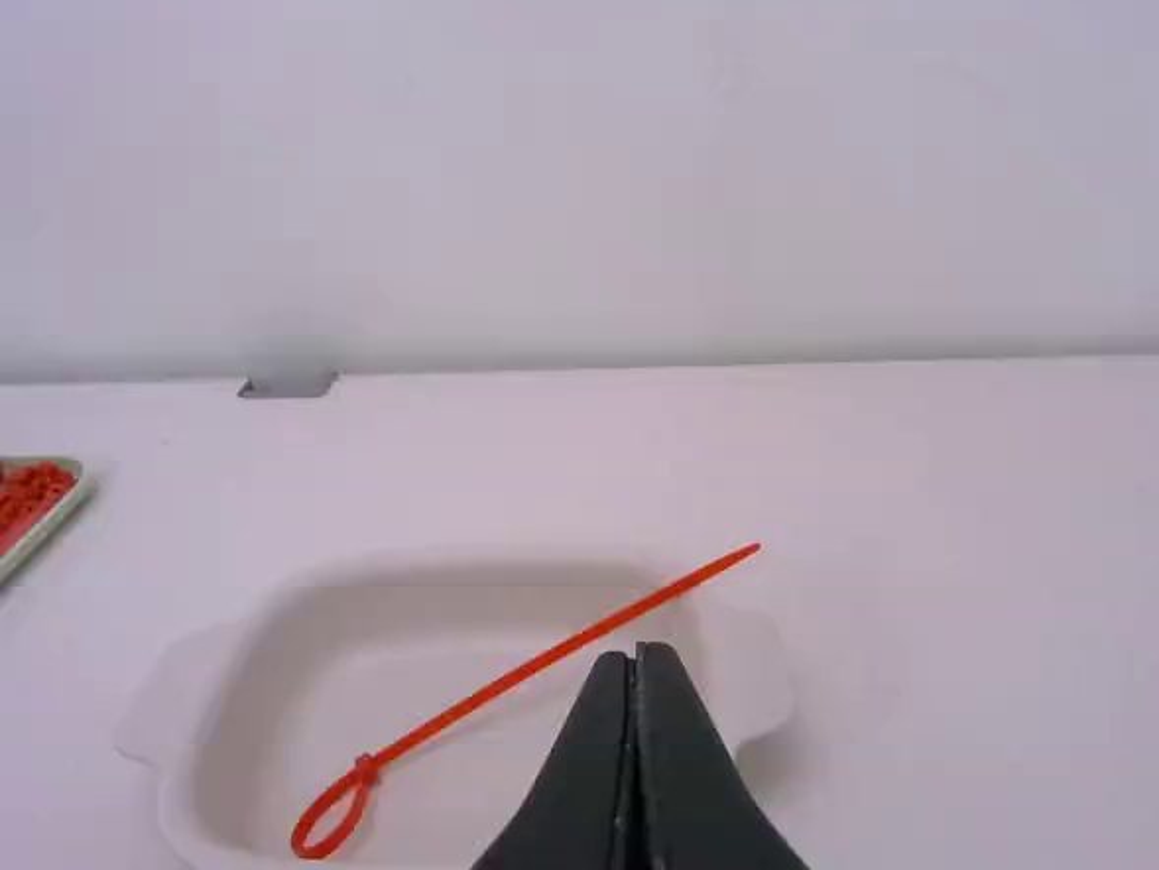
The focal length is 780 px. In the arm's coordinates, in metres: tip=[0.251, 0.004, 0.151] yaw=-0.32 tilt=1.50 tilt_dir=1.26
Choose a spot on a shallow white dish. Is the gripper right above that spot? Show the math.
Shallow white dish: at (256, 711)
Going straight down, the gripper lands: below the image
Gap right in the image ≈ -0.151 m
Gap up in the image ≈ 0.132 m
Image right, in the arm's axes = (cos(yaw), sin(yaw)) = (cos(-0.32), sin(-0.32)) = (0.949, -0.315)
Image up, in the arm's axes = (-sin(yaw), cos(yaw)) = (0.315, 0.949)
Move = gap right × image right + gap up × image up = -0.151 × (0.949, -0.315) + 0.132 × (0.315, 0.949) = (-0.102, 0.173) m
Target = tip + move = (0.251, 0.004) + (-0.102, 0.173) = (0.149, 0.177) m
Length of the move = √((-0.102)² + 0.173²) = 0.201 m
Lined up (within 0.02 m)? 0.201 ≥ 0.02, so no
